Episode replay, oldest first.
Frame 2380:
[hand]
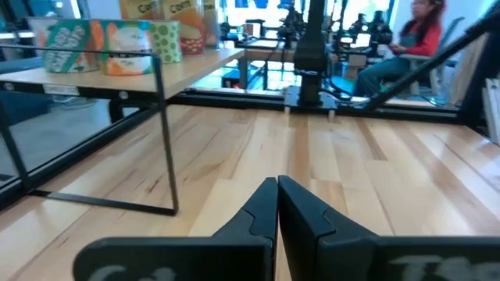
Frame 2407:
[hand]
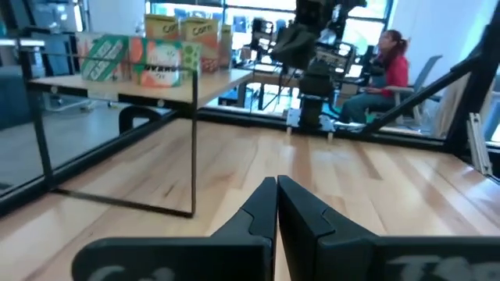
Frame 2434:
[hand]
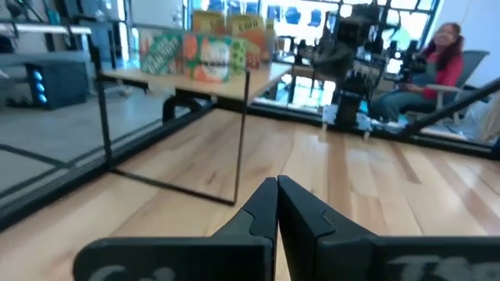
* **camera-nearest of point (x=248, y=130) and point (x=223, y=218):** point (x=223, y=218)
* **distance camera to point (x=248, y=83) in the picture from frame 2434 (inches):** 11
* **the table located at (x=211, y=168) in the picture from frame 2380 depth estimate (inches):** 16
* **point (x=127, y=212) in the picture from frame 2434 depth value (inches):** 12
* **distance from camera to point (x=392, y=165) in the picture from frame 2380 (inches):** 17
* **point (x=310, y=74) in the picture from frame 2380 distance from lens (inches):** 24
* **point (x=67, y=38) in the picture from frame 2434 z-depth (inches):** 122
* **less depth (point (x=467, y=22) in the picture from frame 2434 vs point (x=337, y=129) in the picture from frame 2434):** point (x=337, y=129) in the picture from frame 2434
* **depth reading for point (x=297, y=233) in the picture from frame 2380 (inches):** 3
